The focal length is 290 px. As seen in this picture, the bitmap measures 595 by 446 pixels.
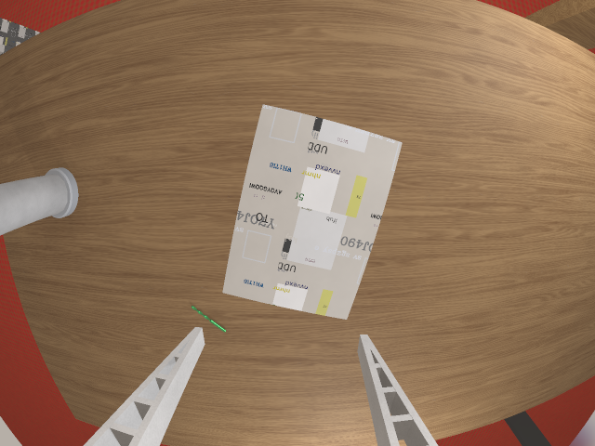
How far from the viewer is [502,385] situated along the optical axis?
0.531 meters

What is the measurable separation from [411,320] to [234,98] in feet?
1.519

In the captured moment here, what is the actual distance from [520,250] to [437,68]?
36.6 cm

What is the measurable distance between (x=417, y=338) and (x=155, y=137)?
1.846ft

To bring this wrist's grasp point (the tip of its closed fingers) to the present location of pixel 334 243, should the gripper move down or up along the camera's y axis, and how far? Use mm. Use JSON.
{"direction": "up", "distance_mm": 30}

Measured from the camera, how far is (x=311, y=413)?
524 mm

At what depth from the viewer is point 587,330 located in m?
0.512

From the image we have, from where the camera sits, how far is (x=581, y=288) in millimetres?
476

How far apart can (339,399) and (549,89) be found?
745 mm

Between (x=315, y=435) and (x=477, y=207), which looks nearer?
(x=477, y=207)

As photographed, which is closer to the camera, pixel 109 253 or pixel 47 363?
pixel 109 253

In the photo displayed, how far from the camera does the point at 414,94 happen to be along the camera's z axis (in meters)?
0.386

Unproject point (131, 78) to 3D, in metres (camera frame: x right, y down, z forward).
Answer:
(-0.262, -0.229, 0.374)

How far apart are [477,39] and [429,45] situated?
101mm

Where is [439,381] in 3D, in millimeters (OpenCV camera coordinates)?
(303, 338, 513)

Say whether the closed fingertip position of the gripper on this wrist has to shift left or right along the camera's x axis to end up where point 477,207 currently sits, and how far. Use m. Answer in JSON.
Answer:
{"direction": "right", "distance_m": 0.310}

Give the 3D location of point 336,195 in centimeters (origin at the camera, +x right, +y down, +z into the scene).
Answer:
(5.6, -4.0, 42.1)

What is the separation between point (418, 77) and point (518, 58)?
22.9 centimetres

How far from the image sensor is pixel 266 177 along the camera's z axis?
0.414 m

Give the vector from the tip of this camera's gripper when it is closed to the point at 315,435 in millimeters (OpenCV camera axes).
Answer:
(50, 420, 402)

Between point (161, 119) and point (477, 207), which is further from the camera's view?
point (477, 207)

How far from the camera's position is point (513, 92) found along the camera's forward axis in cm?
38.0

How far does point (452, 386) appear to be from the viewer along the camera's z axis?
51.9 centimetres

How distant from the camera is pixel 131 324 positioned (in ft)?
1.550

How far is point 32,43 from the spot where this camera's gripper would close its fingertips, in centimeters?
71.0
